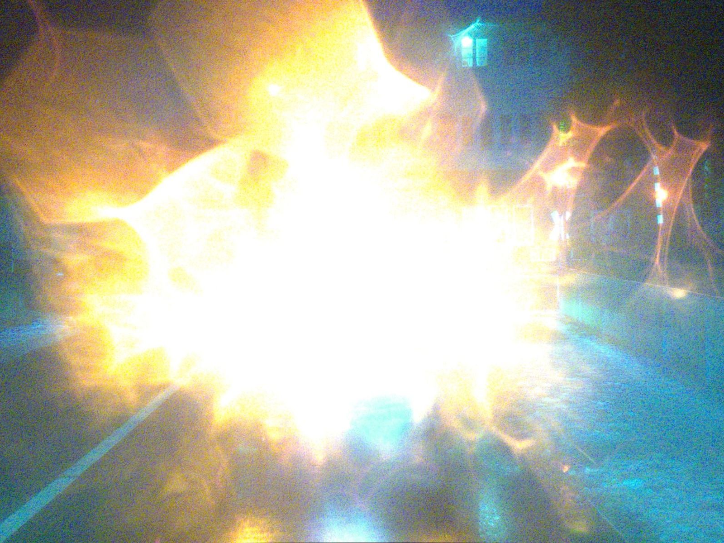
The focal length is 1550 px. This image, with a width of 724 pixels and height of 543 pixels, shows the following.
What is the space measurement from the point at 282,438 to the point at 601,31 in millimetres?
13227

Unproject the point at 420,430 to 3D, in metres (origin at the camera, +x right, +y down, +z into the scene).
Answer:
(0.40, 1.09, 10.67)

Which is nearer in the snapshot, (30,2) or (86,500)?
(86,500)

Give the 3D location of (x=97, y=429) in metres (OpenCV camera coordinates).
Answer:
(-2.15, 1.28, 12.61)

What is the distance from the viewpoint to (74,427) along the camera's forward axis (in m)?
12.9

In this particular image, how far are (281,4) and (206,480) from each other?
54.9 meters

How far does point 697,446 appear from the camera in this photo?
11.1 metres

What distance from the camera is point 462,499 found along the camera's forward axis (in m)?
10.5

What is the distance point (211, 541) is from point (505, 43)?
5397 centimetres

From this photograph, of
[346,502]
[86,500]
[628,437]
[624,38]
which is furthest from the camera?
[624,38]

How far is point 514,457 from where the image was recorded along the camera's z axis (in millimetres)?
10906

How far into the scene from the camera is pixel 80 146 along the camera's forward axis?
78.8 meters

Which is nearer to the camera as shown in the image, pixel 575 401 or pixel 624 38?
pixel 575 401

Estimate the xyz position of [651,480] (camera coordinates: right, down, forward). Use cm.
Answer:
(180, 129, 963)

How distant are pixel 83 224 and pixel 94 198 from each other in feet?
3.65

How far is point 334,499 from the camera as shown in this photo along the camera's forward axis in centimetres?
1066

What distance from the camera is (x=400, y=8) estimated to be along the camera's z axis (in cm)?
6224

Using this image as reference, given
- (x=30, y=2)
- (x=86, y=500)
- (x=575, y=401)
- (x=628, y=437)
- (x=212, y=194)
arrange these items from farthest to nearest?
(x=30, y=2) > (x=212, y=194) > (x=575, y=401) > (x=628, y=437) > (x=86, y=500)

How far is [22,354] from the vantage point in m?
22.2

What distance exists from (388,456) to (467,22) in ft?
169

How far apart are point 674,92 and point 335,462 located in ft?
49.3

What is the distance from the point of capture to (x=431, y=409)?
10.5 meters

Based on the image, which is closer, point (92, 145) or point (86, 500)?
point (86, 500)
